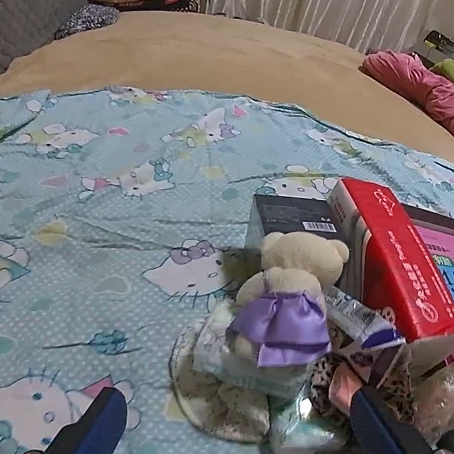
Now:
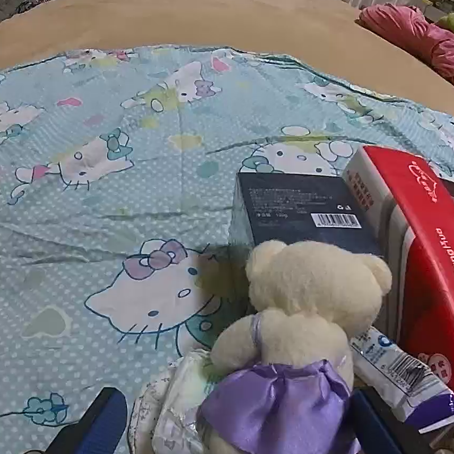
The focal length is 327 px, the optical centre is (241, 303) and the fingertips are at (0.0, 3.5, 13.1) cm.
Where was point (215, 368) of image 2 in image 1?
[238, 306]
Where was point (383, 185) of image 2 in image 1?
[352, 203]
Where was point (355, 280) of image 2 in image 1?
[324, 250]
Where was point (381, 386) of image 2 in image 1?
[347, 325]
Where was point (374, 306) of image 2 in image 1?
[337, 266]
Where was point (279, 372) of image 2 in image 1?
[278, 296]
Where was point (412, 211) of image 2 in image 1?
[371, 220]
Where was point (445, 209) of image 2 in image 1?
[398, 220]
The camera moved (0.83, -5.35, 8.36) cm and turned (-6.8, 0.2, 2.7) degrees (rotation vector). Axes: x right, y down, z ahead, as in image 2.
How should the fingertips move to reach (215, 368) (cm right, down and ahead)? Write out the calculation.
Match in image 1: (238, 306)
Lens distortion: small
Without the rotation = (238, 306) rotated by (6.8, -0.2, -2.7) degrees = (236, 267)
Parallax in y = 267 - 368 = -101 px
Pixels from centre = 267 - 303 = -36 px
Depth = (focal length * move down - pixels from centre * move ahead) / parallax = (327 * (-5.35) - (-36) * 8.36) / (-101) = (-1749.45 - (-300.96)) / (-101) = -1448.49 / (-101) = 14.3 cm
Right of the camera = (x - centre x) * depth / focal length = (215 - 241) * 14.3 / 327 = -1.1 cm
Down from the camera = (y - centre y) * depth / focal length = (368 - 303) * 14.3 / 327 = 2.8 cm
From the fingertips = (right, down, depth) - fingertips = (-1.1, 2.8, 14.3) - (0.0, 3.5, 13.1) = (-1.1, -0.7, 1.2) cm
Would closing now pinch that exact spot? maybe
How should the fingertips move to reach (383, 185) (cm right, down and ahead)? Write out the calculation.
Match in image 1: (352, 203)
Lens distortion: too large to triangulate
Estimated depth ≈ 17.4 cm
Right of the camera ≈ 8.6 cm
Down from the camera ≈ -7.1 cm
From the fingertips = (right, down, depth) - fingertips = (8.6, -7.1, 17.4) - (0.0, 3.5, 13.1) = (8.6, -10.6, 4.3) cm
Would closing now pinch that exact spot? no
